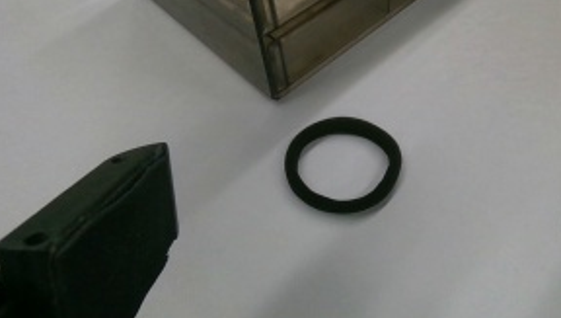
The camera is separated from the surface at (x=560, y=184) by sixteen centimetres.
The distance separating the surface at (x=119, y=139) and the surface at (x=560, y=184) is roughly nineteen centimetres.
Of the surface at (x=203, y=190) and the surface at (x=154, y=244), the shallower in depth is the surface at (x=154, y=244).
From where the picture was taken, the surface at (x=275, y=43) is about seventeen centimetres away.
